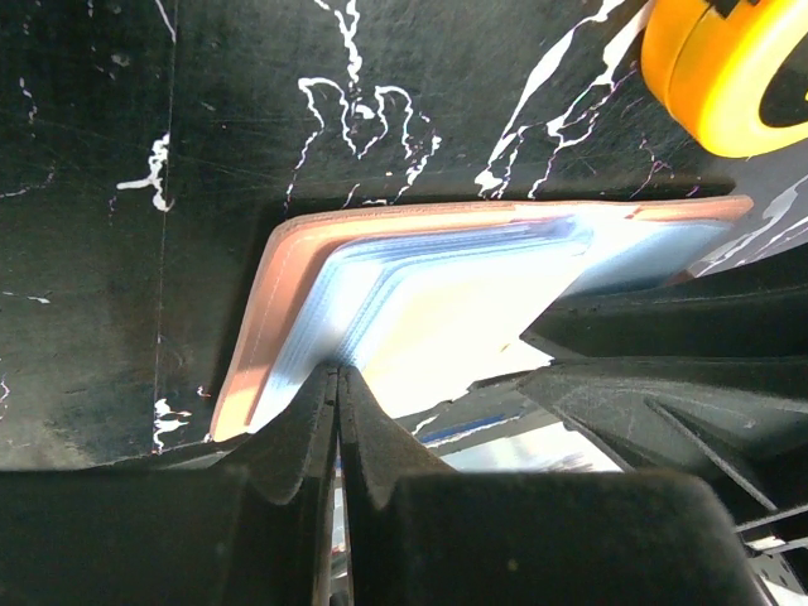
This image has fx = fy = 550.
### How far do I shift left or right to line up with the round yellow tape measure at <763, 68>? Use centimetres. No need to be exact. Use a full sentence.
The side-to-side move that centers the gripper on the round yellow tape measure at <763, 68> is 6 centimetres to the right.

